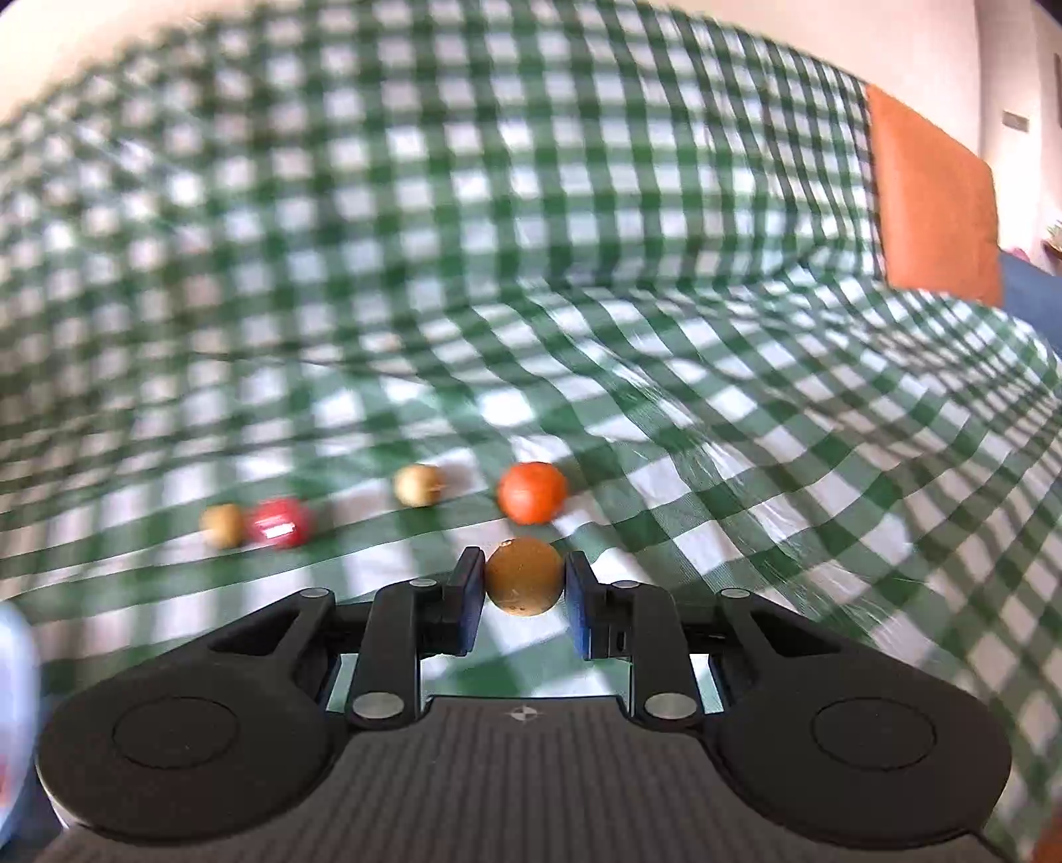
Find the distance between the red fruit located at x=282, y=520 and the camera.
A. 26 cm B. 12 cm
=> A.
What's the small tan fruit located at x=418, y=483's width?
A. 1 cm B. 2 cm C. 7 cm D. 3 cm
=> D.
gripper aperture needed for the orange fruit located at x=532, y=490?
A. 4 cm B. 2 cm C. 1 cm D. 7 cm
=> A.
